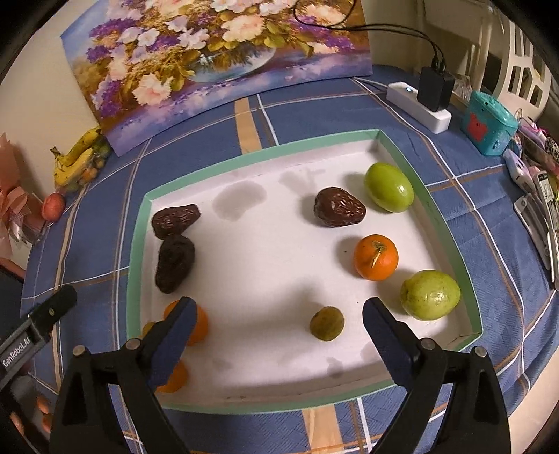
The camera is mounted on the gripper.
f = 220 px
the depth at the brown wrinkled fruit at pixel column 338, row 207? About 16.7 centimetres
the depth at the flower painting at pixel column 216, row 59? About 27.3 centimetres
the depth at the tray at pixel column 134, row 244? About 19.4 centimetres
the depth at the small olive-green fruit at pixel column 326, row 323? About 13.8 centimetres
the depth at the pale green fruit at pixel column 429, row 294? About 11.7 centimetres
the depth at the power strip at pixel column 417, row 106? About 22.9 centimetres
